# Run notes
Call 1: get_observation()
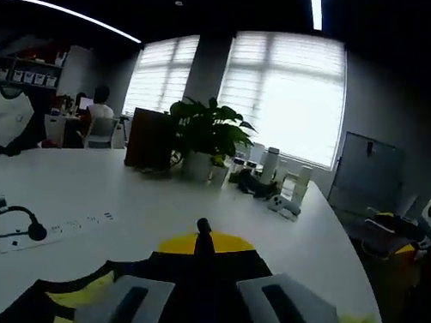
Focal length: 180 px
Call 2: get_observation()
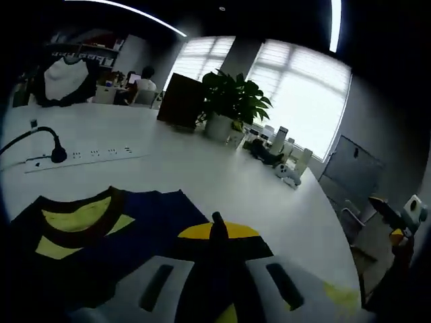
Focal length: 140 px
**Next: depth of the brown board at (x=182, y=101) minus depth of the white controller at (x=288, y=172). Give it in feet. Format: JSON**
{"answer_ft": 0.3}

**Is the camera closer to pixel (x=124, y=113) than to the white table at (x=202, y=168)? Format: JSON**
{"answer": false}

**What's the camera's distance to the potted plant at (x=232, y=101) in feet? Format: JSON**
{"answer_ft": 2.0}

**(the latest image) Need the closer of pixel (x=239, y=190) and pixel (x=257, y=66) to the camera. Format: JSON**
{"answer": "pixel (x=239, y=190)"}

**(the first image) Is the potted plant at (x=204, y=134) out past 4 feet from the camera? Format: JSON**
{"answer": false}

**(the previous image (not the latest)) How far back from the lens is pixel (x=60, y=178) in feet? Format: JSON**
{"answer_ft": 1.2}

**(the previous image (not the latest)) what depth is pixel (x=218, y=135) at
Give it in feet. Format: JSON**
{"answer_ft": 2.4}

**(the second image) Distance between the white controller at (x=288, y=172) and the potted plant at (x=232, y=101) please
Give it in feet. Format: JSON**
{"answer_ft": 1.3}

